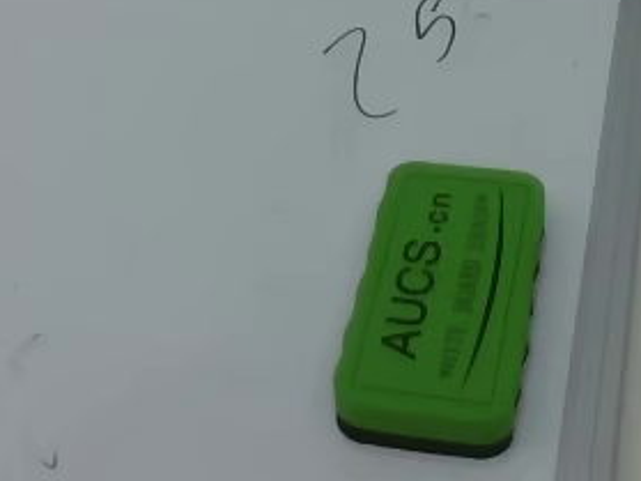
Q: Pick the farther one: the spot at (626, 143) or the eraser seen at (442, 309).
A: spot at (626, 143)
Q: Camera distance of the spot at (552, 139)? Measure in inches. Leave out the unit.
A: 20.9
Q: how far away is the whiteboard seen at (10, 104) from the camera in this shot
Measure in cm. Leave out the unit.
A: 57.2
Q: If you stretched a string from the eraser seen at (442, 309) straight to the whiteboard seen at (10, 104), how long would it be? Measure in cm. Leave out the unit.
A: 22.1
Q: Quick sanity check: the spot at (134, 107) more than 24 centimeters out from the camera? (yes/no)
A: Yes.
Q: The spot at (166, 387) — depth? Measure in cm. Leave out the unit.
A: 47.0
